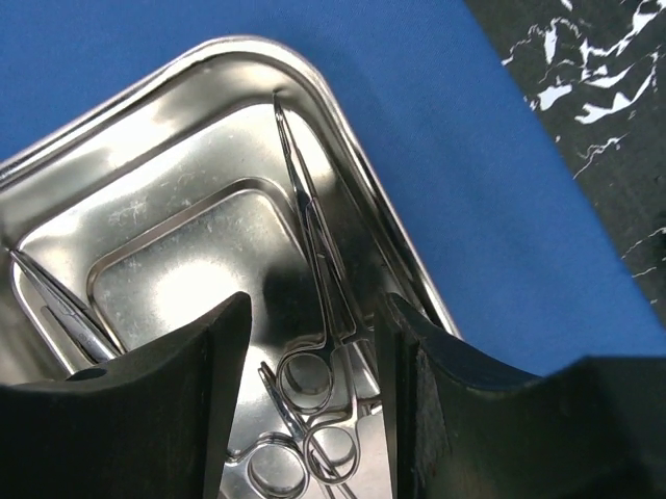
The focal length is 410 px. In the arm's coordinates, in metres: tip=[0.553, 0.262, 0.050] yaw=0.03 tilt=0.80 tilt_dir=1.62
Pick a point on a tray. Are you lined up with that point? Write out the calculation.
Tray: at (153, 205)
Where the gripper would land if lowered vertically: (314, 288)
Error right in the picture ≈ -0.065 m
Error up in the picture ≈ 0.035 m
Picture right, in the arm's axes = (cos(yaw), sin(yaw)) = (cos(0.03), sin(0.03)) = (1.000, 0.030)
Picture up, in the arm's axes = (-sin(yaw), cos(yaw)) = (-0.030, 1.000)
Move = error right · picture right + error up · picture up = -0.065 · (1.000, 0.030) + 0.035 · (-0.030, 1.000) = (-0.066, 0.033) m
Target = tip + move = (0.553, 0.262) + (-0.066, 0.033) = (0.487, 0.295) m
Distance to move = √((-0.066)² + 0.033²) = 0.074 m
Lined up (within 0.02 m)? 0.074 ≥ 0.02, so no
